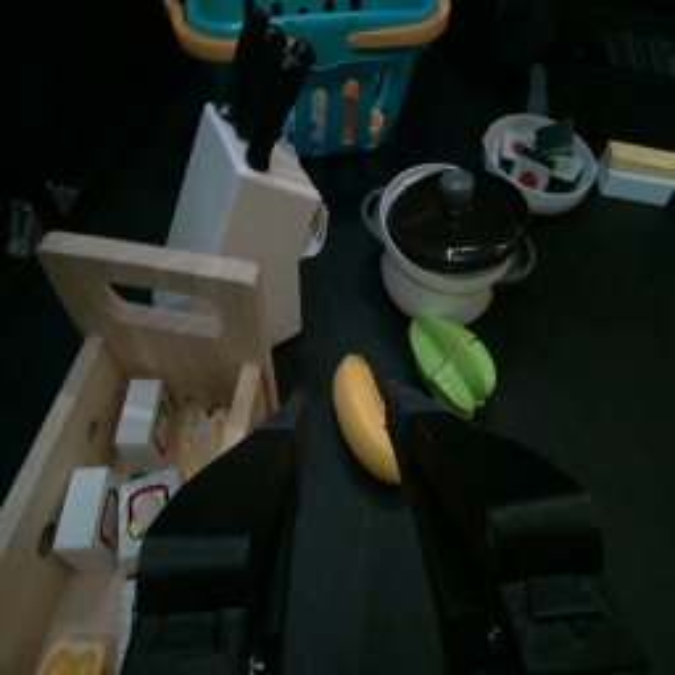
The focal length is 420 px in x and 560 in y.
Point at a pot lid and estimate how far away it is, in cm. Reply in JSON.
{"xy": [454, 220], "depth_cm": 29.8}
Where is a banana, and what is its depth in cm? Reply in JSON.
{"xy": [357, 399], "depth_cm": 27.2}
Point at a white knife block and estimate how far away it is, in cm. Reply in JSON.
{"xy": [275, 220], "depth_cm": 25.4}
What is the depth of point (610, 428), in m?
0.296
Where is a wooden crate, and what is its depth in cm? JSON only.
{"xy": [220, 352], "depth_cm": 23.9}
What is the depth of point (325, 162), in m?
0.429
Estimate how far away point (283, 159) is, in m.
0.268
